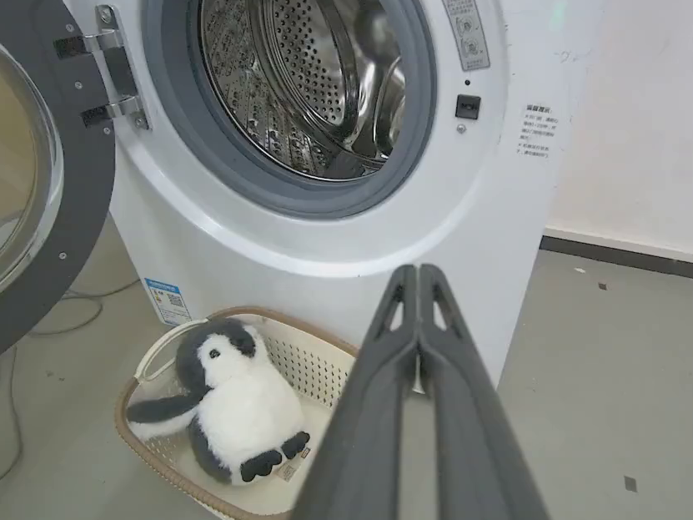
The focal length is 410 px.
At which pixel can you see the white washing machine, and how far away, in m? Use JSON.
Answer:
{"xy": [511, 199], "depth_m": 0.392}

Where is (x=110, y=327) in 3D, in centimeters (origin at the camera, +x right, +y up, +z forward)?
(-45.0, -13.0, 85.8)

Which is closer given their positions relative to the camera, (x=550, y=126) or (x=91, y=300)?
(x=550, y=126)

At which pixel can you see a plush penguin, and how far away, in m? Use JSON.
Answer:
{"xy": [236, 399], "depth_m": 0.535}

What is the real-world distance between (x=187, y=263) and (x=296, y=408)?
276 millimetres

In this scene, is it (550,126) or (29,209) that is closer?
(550,126)

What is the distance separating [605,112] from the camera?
73.3cm

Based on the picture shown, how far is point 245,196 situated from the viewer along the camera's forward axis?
22.09 inches

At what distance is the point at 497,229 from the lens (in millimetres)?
418

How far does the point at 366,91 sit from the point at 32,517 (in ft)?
2.713

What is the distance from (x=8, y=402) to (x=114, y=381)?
6.44 inches

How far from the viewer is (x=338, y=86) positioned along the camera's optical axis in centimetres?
80.4

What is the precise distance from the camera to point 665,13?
60.8 cm

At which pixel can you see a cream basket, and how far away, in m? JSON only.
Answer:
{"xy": [154, 450], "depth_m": 0.517}

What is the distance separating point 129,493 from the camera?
0.594 meters

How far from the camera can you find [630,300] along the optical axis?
0.823 meters

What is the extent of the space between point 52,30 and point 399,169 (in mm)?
371

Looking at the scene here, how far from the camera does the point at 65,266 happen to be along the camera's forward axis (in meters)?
0.515

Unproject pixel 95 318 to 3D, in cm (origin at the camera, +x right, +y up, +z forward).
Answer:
(-49.3, -11.6, 88.5)

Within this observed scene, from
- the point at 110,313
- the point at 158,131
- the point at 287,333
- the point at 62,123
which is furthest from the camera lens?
the point at 110,313
